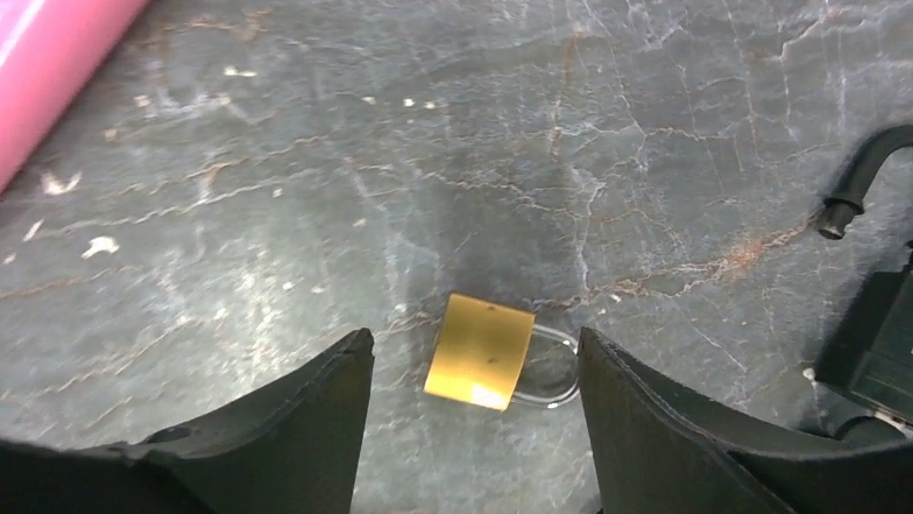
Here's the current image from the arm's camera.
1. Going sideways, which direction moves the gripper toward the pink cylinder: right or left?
Left
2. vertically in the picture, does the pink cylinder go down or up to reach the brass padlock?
Down
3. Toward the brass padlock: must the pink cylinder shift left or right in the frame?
Right
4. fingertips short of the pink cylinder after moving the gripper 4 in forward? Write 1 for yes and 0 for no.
0
